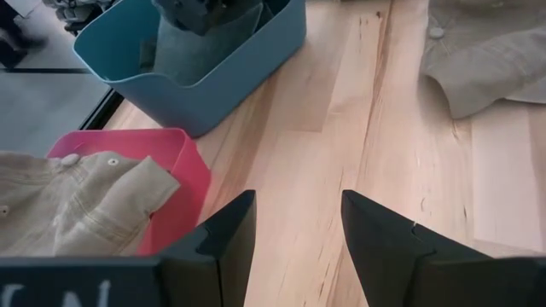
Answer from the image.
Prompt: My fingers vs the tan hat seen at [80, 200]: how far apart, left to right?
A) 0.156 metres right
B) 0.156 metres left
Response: B) 0.156 metres left

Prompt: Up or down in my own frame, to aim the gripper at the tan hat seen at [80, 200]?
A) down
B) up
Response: A) down

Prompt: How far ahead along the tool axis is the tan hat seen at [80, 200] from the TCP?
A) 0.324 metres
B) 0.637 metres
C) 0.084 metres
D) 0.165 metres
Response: C) 0.084 metres

